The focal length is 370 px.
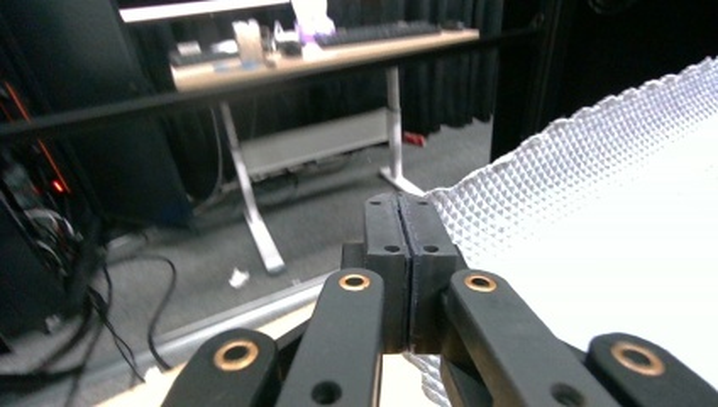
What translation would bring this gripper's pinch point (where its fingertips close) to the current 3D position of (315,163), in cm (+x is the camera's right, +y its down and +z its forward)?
(-26.4, -24.2, 203.3)

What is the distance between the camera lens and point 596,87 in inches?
48.92

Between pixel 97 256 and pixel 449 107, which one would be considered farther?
pixel 449 107

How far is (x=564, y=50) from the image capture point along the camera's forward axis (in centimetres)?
124.8

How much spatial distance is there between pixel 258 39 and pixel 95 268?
1.168 m

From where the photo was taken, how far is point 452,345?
0.075 m

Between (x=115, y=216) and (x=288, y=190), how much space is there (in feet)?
2.559

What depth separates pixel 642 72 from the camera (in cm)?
110.8

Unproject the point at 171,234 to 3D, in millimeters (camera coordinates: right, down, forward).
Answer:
(-851, 140, 1662)

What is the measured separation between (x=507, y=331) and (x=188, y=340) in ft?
4.280

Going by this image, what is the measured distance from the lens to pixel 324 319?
0.062 meters

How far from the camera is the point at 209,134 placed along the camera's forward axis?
1757 millimetres

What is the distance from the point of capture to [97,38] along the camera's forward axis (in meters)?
1.138

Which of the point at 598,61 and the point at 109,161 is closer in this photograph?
the point at 598,61

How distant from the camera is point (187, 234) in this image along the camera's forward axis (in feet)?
5.422

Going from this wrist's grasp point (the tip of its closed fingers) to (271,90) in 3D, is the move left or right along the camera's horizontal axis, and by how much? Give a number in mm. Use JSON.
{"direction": "left", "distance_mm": 227}

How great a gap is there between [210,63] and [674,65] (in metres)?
1.345

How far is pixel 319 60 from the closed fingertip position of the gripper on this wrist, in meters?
1.054

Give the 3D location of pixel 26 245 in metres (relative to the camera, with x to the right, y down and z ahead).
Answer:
(-0.964, 0.119, 1.056)

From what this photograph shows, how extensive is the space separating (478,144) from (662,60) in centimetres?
118.5

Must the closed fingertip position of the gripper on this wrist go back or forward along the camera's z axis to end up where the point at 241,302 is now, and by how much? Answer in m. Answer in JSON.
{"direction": "forward", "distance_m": 1.179}

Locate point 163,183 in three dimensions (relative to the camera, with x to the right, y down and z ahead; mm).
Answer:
(-727, -74, 1357)

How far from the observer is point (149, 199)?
1.443 m

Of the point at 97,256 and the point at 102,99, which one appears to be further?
the point at 97,256

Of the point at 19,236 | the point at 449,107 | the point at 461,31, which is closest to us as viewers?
the point at 19,236

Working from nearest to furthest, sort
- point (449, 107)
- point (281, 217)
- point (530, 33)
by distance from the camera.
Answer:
1. point (530, 33)
2. point (281, 217)
3. point (449, 107)

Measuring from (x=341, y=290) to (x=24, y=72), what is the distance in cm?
185.0
